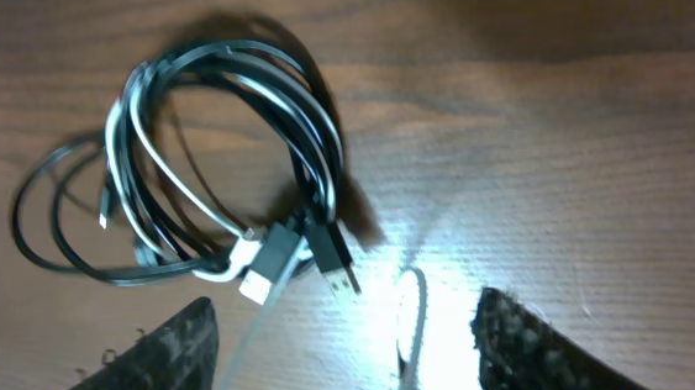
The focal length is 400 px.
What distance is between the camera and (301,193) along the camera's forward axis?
0.589 ft

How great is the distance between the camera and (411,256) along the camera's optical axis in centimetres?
18.3

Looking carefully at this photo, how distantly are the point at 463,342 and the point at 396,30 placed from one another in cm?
14.0

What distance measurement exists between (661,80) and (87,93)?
0.263 m

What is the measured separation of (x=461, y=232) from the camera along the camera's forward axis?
0.173 m

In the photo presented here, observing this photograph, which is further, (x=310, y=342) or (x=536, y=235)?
(x=310, y=342)

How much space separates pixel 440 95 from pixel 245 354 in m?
0.176

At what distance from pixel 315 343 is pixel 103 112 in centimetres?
17.1

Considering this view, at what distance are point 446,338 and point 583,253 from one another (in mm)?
70

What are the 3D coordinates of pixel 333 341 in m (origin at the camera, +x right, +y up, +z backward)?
(-0.007, -0.076, -0.208)

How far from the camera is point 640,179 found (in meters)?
0.149

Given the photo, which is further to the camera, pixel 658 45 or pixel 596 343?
pixel 596 343

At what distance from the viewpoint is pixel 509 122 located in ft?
0.514

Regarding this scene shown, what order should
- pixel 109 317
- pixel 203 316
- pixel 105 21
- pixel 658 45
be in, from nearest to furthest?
pixel 203 316
pixel 658 45
pixel 105 21
pixel 109 317

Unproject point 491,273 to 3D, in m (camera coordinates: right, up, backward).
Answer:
(0.062, -0.034, -0.174)

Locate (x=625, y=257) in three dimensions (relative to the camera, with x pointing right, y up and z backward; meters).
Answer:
(0.107, -0.024, -0.157)

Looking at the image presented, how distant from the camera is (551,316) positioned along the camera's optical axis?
171 mm

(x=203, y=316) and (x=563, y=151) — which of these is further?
(x=563, y=151)

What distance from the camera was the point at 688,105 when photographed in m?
0.139

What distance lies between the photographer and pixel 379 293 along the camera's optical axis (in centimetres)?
19.2

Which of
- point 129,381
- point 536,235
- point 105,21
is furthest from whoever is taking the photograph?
point 105,21

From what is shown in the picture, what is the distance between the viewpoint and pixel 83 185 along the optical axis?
23.3cm

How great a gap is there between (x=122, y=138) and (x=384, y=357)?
0.172 m
